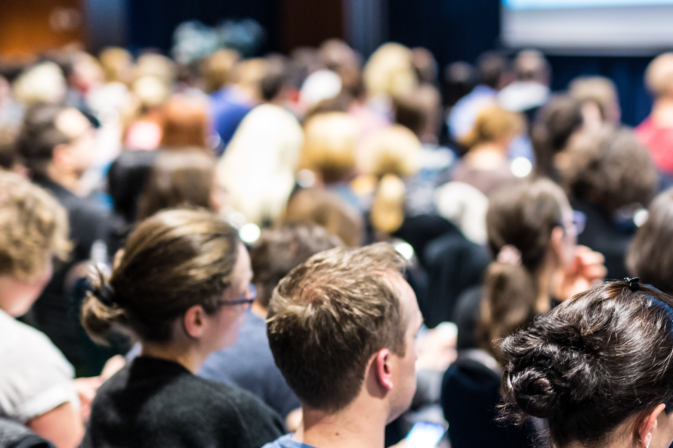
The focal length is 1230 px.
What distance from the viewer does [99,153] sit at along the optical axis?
23.7 ft

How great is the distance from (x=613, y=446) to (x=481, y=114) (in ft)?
13.1

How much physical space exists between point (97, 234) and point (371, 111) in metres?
3.70

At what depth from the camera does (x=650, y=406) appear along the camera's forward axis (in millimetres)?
1540

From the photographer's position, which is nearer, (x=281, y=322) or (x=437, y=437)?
(x=281, y=322)

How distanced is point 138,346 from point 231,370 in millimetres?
320

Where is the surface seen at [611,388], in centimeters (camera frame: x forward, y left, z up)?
(152, -34, -21)

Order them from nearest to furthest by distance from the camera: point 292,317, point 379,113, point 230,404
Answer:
point 292,317
point 230,404
point 379,113

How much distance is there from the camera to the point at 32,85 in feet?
26.2

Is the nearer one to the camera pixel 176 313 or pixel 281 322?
pixel 281 322

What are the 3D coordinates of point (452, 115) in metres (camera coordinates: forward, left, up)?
(9.88, -0.94, 0.88)

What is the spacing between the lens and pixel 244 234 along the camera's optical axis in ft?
14.8

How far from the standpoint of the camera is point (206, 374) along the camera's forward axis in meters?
2.73

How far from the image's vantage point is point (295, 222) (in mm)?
3176

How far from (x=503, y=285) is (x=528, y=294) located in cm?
7

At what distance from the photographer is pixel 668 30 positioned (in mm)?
10852

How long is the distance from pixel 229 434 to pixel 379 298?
48 centimetres

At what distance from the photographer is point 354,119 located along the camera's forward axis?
7175 mm

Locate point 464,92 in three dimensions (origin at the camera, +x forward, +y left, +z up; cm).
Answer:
(1072, -112, 115)

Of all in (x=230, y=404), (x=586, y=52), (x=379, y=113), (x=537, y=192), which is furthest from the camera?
(x=586, y=52)

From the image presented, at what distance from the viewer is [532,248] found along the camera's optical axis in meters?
3.31

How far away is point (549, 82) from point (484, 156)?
7271 millimetres

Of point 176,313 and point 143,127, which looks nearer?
point 176,313
